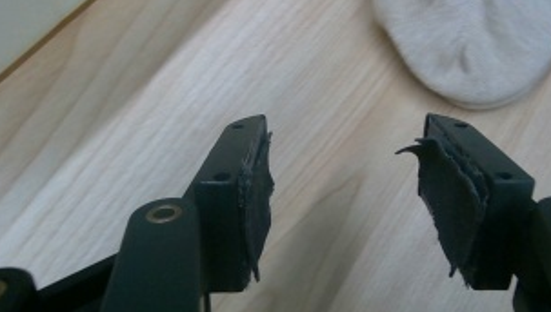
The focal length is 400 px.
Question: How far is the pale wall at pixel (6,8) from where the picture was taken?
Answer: 13.7 cm

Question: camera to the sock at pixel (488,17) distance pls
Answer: 15.4 cm

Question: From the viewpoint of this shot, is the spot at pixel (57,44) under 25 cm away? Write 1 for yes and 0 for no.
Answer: 1

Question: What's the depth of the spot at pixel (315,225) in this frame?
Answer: 13.3 cm

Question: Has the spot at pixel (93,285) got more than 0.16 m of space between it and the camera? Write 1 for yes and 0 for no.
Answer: 0

